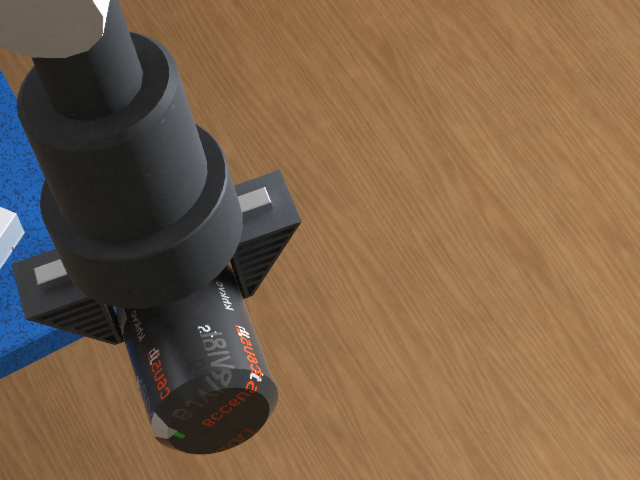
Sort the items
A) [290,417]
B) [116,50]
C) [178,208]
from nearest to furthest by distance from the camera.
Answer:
[116,50] < [178,208] < [290,417]

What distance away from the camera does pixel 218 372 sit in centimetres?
72.9

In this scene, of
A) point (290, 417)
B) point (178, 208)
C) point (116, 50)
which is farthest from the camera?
point (290, 417)

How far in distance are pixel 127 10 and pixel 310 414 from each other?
25.69 inches

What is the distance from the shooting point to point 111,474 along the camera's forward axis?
186.3 centimetres

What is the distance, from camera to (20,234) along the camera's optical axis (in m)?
1.134

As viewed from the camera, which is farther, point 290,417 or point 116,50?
point 290,417

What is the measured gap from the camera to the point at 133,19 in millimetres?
2199

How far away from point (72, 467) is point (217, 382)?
1.183m

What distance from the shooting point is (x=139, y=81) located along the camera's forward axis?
663 mm

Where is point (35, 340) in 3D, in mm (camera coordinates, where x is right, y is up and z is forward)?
(-191, -67, 1098)

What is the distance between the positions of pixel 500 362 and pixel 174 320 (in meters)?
1.192

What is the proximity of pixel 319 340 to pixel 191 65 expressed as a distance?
445mm

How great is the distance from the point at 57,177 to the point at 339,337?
127.4 centimetres

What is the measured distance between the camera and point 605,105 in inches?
81.82

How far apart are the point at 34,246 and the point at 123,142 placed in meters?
0.498

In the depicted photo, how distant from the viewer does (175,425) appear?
73.9 centimetres

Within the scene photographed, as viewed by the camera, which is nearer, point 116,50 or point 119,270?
point 116,50

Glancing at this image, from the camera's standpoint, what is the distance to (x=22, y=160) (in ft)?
3.841

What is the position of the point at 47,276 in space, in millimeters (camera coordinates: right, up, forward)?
(-123, -17, 741)

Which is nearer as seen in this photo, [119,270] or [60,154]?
[60,154]

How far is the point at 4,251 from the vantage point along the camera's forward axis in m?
1.121

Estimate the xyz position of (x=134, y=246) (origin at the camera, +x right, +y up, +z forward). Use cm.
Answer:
(-7.9, -0.3, 69.7)
